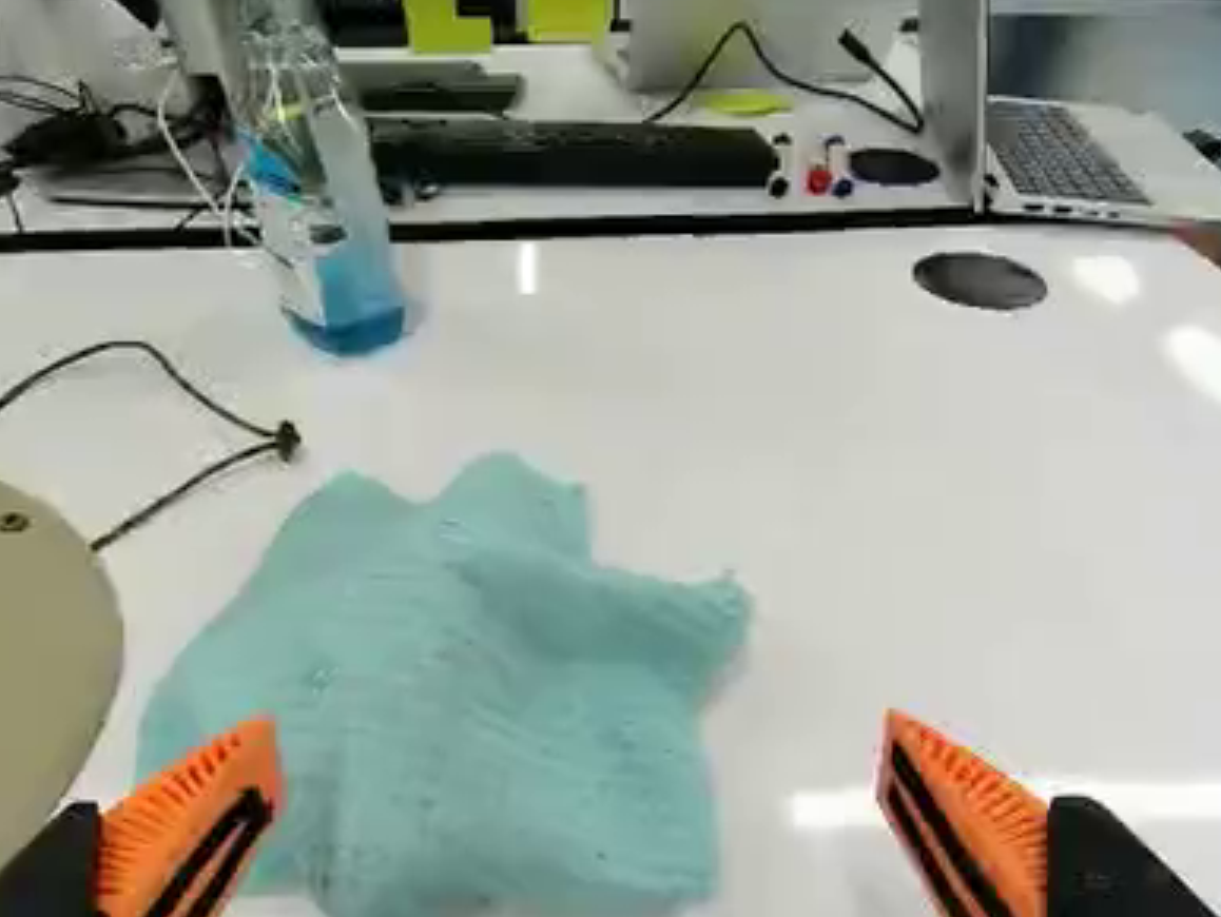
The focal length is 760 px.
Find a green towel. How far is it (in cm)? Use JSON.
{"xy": [463, 703], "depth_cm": 22.3}
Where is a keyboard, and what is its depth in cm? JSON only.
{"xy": [574, 156], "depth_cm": 65.3}
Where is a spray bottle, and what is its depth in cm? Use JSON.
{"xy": [311, 181], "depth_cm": 38.8}
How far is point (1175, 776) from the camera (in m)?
0.26
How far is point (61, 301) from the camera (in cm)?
50.1
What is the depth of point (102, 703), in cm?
27.2
